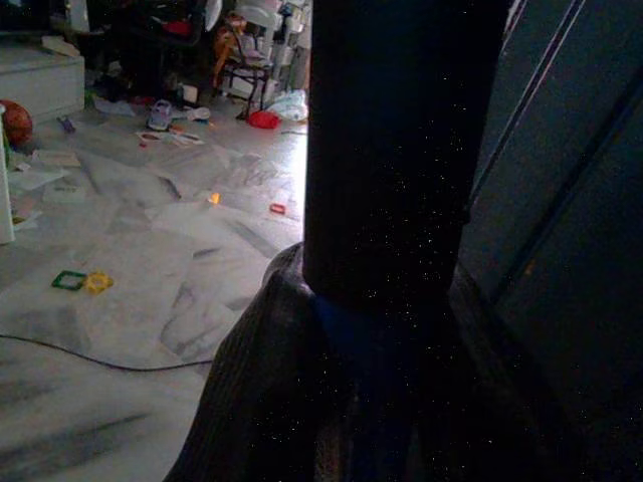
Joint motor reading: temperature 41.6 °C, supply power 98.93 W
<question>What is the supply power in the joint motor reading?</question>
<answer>98.93 W</answer>
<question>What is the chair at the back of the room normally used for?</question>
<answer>Sitting on</answer>
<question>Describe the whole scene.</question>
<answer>A pale marble-patterned floor is littered with papers, small colourful plastic pieces and other odds and ends, with a dark cable running across it. Furniture and more clutter stand at the back. A large dark upright object and dark surfaces fill much of the middle and right of the view.</answer>
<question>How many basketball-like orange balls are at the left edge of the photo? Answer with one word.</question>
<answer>One</answer>
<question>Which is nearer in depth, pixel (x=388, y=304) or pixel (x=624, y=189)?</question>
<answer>pixel (x=388, y=304)</answer>
